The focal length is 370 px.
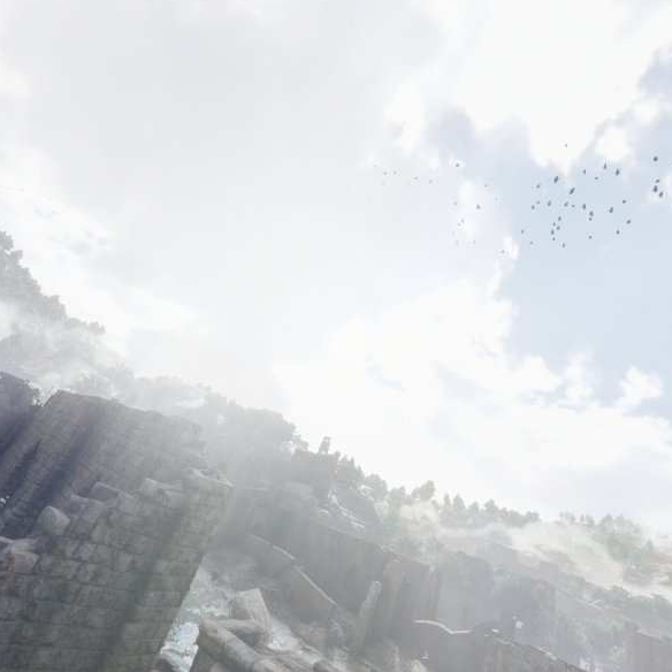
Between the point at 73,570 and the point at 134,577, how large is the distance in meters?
1.56

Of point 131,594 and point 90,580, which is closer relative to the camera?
point 90,580

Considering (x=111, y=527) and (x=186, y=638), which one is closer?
(x=111, y=527)

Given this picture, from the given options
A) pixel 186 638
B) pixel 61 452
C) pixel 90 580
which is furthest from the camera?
pixel 186 638

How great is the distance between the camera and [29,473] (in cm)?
1783

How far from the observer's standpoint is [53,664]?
8.15 meters

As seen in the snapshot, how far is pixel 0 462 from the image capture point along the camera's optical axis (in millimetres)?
20737

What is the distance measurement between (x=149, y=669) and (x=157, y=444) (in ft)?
20.4

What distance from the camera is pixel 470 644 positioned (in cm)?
3711

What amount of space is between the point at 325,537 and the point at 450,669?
63.0ft

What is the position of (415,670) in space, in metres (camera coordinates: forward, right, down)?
(32.70, 6.96, 29.46)

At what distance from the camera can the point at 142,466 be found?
513 inches

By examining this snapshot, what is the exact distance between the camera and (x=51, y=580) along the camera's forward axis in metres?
8.14

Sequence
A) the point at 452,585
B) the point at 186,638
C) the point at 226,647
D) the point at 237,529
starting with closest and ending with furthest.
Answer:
1. the point at 226,647
2. the point at 186,638
3. the point at 237,529
4. the point at 452,585

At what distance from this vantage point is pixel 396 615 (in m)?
41.1

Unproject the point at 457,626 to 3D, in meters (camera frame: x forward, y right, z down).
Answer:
(57.39, 18.57, 44.88)

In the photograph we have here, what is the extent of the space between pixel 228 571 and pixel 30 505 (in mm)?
29846

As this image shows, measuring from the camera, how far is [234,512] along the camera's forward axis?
4629 centimetres

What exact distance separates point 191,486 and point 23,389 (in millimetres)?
23952

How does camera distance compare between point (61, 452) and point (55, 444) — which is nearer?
point (61, 452)

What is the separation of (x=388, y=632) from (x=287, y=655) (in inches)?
1466

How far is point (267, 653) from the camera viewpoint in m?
7.61

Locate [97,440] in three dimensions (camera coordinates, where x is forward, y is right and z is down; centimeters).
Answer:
(1599, -1053, 463)
